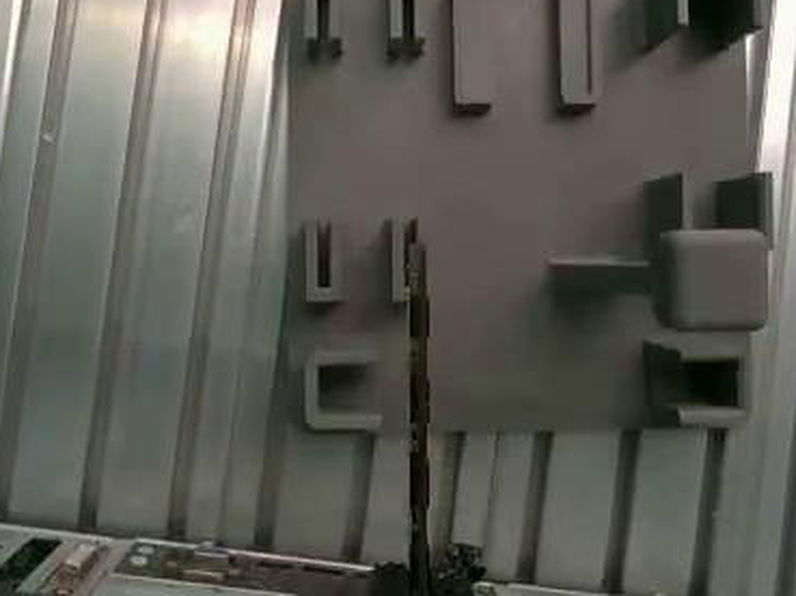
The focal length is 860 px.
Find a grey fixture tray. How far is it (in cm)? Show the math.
Pixel: (536, 104)
Opposite edges: (289, 188), (765, 191)
Size in pixels = √((765 − 289)² + (191 − 188)²) = 476 px
Physical size ≈ 20.0 cm
Distance from the camera = focal length × physical size ÷ size in pixels = 860 × 20.0 ÷ 476 = 36.1 cm
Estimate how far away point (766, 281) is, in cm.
24.4
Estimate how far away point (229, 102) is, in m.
0.383
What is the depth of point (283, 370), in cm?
38.2
